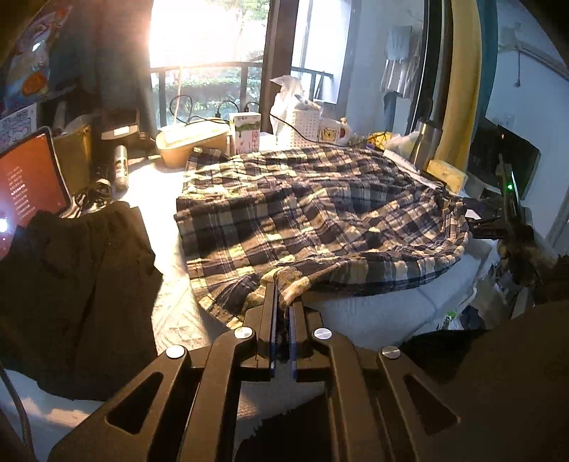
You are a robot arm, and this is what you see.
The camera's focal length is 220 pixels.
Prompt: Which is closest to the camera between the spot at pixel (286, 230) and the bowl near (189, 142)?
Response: spot at pixel (286, 230)

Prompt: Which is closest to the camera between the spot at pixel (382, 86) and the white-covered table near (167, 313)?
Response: white-covered table near (167, 313)

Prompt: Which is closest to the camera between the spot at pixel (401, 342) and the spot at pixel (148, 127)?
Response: spot at pixel (401, 342)

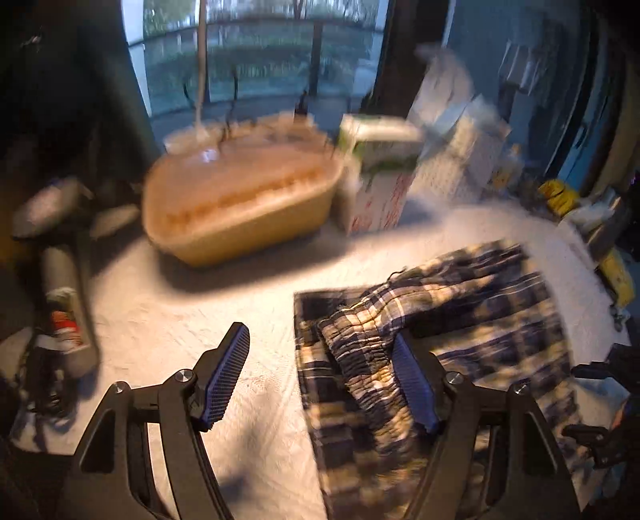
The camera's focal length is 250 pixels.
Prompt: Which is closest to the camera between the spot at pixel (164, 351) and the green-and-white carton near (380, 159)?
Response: spot at pixel (164, 351)

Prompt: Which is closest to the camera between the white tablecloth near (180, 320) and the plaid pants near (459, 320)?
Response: plaid pants

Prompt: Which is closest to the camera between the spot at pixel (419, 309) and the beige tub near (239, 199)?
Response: spot at pixel (419, 309)

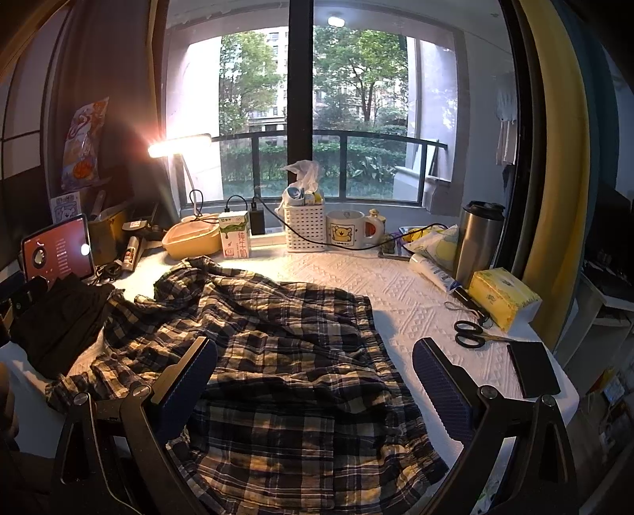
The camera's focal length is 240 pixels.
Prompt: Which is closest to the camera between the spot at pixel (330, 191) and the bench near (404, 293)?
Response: bench near (404, 293)

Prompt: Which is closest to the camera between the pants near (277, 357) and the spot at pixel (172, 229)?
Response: pants near (277, 357)

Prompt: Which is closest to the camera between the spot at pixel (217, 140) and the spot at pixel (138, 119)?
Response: spot at pixel (138, 119)

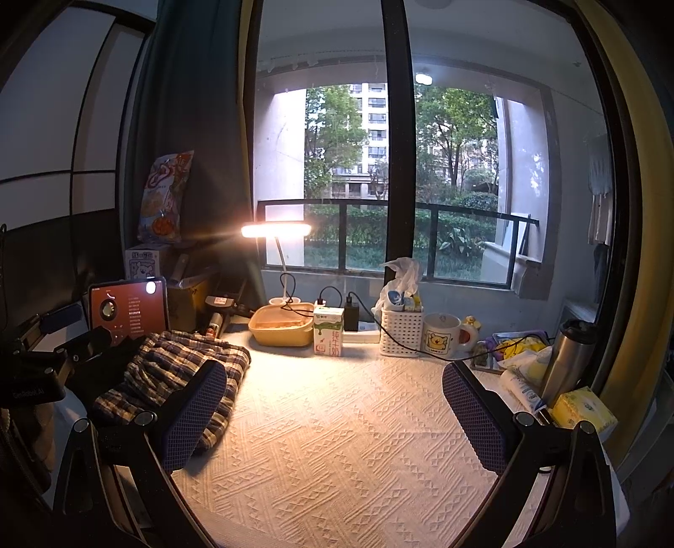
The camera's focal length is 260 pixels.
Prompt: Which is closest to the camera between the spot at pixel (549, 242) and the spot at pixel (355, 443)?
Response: spot at pixel (355, 443)

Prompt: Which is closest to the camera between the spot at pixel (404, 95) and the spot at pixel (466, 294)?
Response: spot at pixel (404, 95)

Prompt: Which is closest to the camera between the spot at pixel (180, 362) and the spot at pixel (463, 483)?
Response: spot at pixel (463, 483)

